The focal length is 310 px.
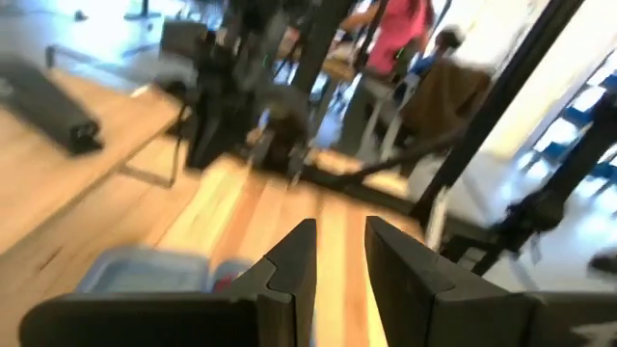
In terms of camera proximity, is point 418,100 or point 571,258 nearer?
point 418,100

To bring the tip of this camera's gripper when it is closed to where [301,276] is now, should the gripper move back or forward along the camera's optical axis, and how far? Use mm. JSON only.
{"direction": "back", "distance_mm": 44}

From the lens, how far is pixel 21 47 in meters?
2.433

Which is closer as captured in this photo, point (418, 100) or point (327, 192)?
point (327, 192)

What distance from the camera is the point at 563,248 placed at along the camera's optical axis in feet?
9.583

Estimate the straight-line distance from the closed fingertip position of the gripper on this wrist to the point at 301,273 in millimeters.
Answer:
45

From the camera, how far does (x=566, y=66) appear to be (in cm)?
358.6

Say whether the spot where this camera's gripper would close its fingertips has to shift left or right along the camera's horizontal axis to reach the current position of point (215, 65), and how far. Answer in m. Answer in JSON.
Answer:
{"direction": "left", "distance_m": 0.096}

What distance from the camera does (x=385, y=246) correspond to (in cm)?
8.4

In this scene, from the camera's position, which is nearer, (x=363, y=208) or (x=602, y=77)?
(x=363, y=208)

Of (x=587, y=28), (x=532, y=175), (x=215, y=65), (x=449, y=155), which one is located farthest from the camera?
(x=532, y=175)

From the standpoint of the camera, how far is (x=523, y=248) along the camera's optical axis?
77.6cm

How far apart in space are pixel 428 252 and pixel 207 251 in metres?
0.460

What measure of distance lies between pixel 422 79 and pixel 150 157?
5.222 ft

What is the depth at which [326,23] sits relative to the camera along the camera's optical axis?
0.566 meters

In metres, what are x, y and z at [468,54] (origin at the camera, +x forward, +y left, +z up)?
(4.001, -2.020, 1.578)

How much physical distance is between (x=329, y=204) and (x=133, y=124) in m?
0.417

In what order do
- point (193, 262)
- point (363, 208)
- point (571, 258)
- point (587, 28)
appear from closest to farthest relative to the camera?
point (193, 262) < point (363, 208) < point (571, 258) < point (587, 28)

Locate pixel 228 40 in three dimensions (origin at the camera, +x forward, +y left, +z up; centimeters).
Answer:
(28.4, 7.5, 12.5)

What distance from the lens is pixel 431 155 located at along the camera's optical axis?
663 millimetres

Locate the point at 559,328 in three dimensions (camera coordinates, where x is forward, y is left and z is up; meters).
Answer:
(0.036, -0.029, -0.018)

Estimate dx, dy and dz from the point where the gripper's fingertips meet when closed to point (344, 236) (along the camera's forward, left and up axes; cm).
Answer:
(51.9, -5.6, -10.2)

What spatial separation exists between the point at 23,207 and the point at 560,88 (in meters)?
4.870

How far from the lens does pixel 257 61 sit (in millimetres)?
308

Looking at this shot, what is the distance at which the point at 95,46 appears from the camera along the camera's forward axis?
287.4 cm

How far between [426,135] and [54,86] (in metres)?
1.763

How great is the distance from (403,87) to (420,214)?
1354 mm
